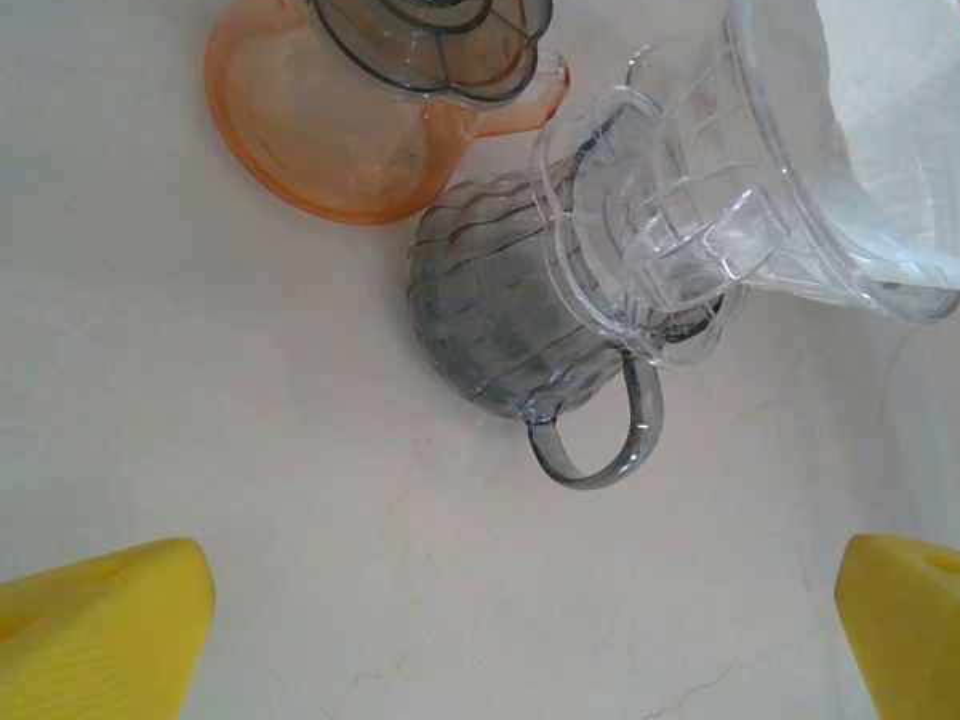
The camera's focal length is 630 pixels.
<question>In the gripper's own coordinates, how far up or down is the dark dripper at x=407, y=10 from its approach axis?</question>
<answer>7.8 cm up.</answer>
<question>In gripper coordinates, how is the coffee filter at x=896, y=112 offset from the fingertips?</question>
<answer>8.9 cm to the right / 5.6 cm up / 8.7 cm forward.</answer>
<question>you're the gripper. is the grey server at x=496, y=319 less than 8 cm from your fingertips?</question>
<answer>No.</answer>
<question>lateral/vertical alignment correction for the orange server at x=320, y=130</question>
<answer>8.1 cm to the left / 3.7 cm up.</answer>
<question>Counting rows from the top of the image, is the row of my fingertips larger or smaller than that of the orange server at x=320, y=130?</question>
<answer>Larger.</answer>
